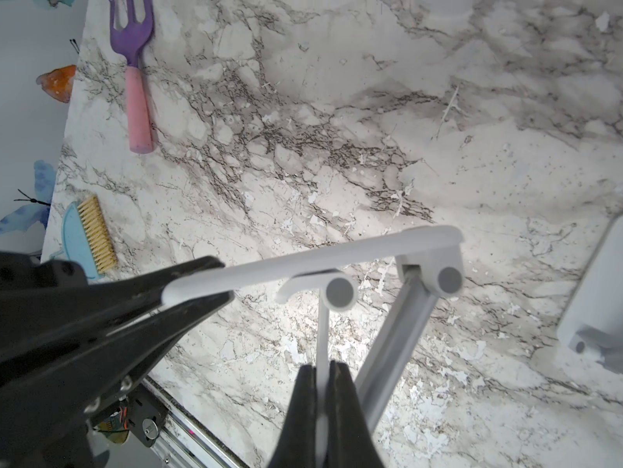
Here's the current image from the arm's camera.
Q1. Guess how far point <570, 101> is from the lens.
A: 20.7 cm
B: 14.2 cm
A1. A: 20.7 cm

Q2. Guess how far point <358, 69> is from the lens.
A: 15.3 cm
B: 26.1 cm
A2. B: 26.1 cm

Q3. Guess how far point <366, 221> is from the lens.
A: 27.2 cm
B: 14.7 cm
A3. A: 27.2 cm

Q4. Guess how far point <74, 339> is from the lens.
A: 4.3 cm
B: 8.8 cm
A4. B: 8.8 cm

